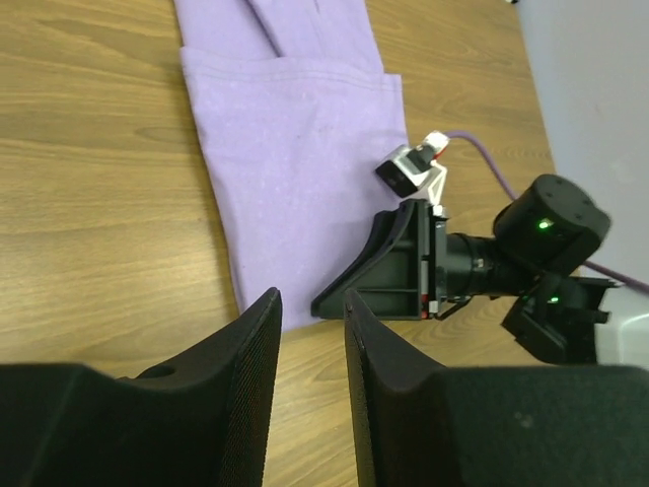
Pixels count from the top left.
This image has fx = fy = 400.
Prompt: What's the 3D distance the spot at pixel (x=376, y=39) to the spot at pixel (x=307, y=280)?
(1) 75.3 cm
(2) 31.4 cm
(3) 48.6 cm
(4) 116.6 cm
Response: (2)

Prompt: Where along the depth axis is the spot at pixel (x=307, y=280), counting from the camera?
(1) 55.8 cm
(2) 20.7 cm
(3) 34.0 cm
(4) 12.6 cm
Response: (3)

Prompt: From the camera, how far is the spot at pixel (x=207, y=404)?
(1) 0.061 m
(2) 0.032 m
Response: (1)

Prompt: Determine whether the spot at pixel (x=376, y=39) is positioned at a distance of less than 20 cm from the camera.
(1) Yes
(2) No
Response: (2)

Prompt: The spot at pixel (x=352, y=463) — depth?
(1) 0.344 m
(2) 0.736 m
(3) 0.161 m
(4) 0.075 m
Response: (1)

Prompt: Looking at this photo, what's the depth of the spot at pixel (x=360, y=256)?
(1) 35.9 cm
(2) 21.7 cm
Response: (1)

